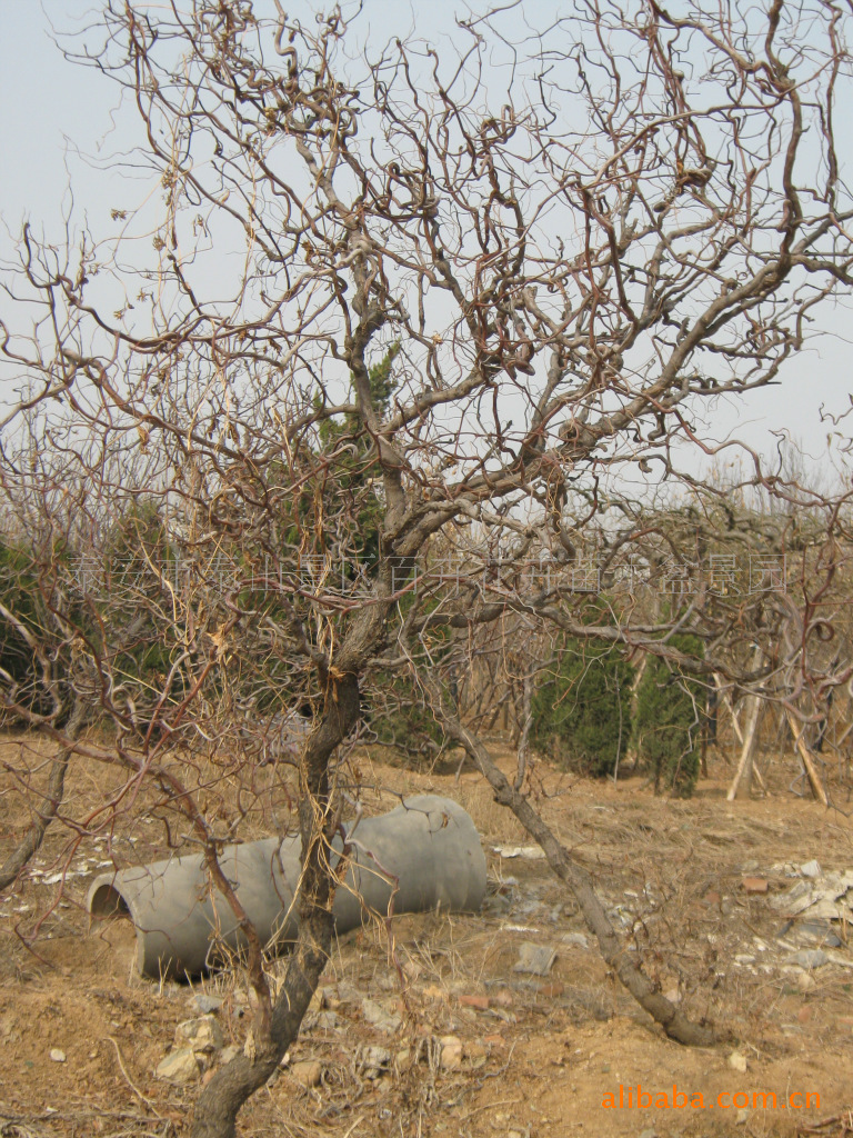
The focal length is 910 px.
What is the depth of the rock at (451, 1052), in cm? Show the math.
Edge pixels: (451, 1035), (451, 1070)
Real span ≈ 14.9 cm
Apparent span = 1070 − 1035 = 35 px
Distance from the camera = focal length × real span / apparent span = 910 × 14.9 / 35 = 387.4 cm
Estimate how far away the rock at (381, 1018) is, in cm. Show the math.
Edge pixels: (361, 1002), (399, 1026)
Real span ≈ 21.7 cm
Apparent span = √((399 − 361)² + (1026 − 1002)²) = 45 px
Distance from the camera = focal length × real span / apparent span = 910 × 21.7 / 45 = 438.8 cm
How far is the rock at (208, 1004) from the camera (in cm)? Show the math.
Edge pixels: (187, 1002), (224, 1002)
Real span ≈ 18.4 cm
Apparent span = 224 − 187 = 37 px
Distance from the camera = focal length × real span / apparent span = 910 × 18.4 / 37 = 452.5 cm
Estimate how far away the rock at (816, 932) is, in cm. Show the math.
Edge pixels: (796, 932), (840, 937)
Real span ≈ 28.8 cm
Apparent span = √((840 − 796)² + (937 − 932)²) = 44 px
Distance from the camera = focal length × real span / apparent span = 910 × 28.8 / 44 = 595.6 cm
